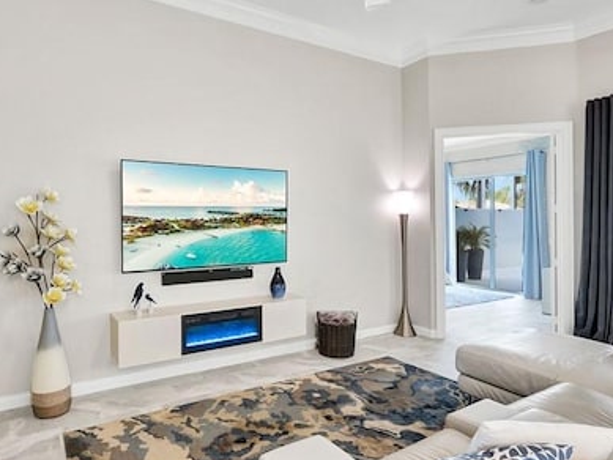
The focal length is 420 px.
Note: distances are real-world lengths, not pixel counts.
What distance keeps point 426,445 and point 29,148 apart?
298 centimetres

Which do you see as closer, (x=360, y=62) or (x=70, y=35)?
(x=70, y=35)

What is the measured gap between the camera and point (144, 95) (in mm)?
3203

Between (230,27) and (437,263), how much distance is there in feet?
10.3

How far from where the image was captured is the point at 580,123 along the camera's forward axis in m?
4.41

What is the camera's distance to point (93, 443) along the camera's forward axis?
2.29m

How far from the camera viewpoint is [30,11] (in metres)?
2.76

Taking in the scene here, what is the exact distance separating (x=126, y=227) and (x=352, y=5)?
8.97ft

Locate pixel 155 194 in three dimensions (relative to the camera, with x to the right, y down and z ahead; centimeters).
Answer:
(-120, -28, 316)

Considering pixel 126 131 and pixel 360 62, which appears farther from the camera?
pixel 360 62

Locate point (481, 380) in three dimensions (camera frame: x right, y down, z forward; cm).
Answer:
(110, 96, 278)

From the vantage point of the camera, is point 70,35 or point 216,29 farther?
point 216,29

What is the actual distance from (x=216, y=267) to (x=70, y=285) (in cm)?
117

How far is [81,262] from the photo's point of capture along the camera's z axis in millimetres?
2928

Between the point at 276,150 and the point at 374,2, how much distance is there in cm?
169

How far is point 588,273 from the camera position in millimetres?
4284

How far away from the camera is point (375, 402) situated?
296 cm

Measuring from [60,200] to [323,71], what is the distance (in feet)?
9.13

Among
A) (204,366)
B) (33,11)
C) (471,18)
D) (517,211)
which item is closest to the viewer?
(33,11)

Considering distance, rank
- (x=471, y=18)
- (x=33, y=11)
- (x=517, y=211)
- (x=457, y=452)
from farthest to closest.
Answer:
(x=517, y=211)
(x=471, y=18)
(x=33, y=11)
(x=457, y=452)

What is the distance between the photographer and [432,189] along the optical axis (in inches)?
183

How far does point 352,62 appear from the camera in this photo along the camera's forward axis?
4490 millimetres

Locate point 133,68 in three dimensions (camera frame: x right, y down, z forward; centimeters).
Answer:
(-137, -127, 316)
